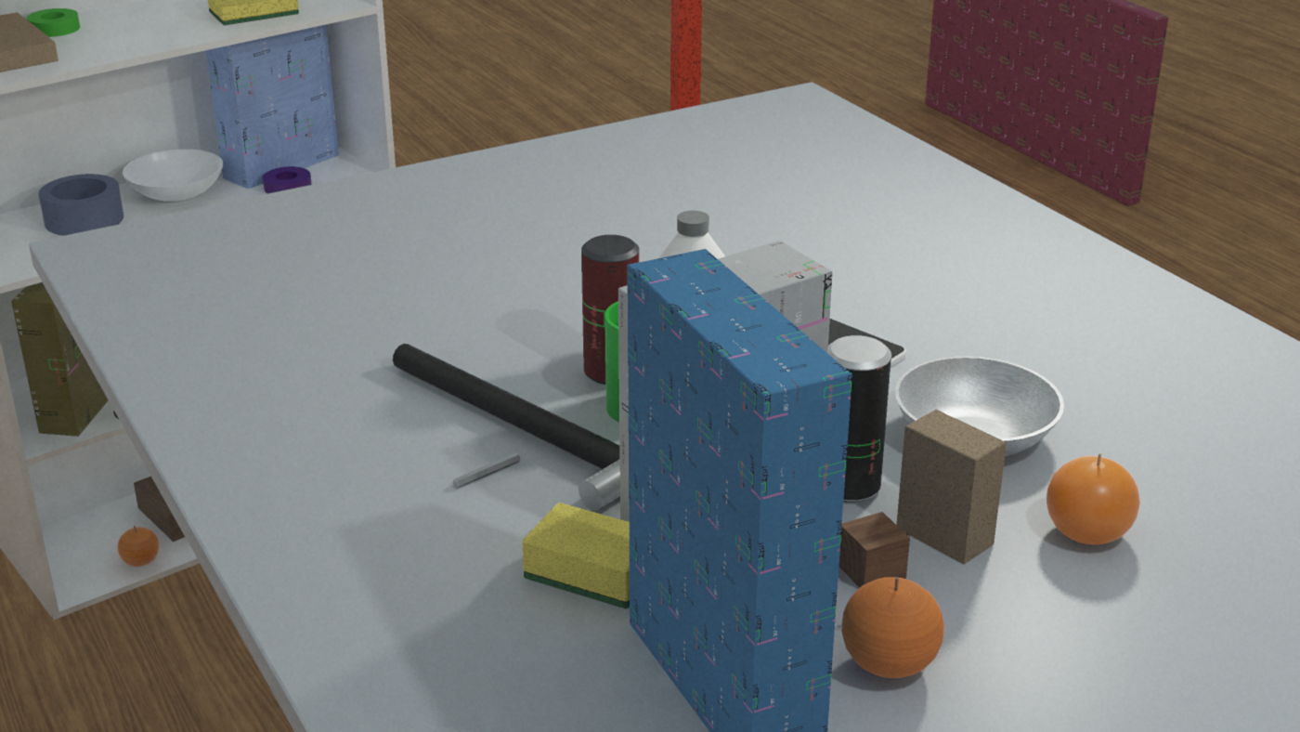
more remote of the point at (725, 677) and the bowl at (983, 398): the bowl at (983, 398)
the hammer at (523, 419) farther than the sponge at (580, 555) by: 21 centimeters
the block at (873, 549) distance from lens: 128 centimeters
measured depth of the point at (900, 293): 174 centimeters
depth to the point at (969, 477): 129 centimeters
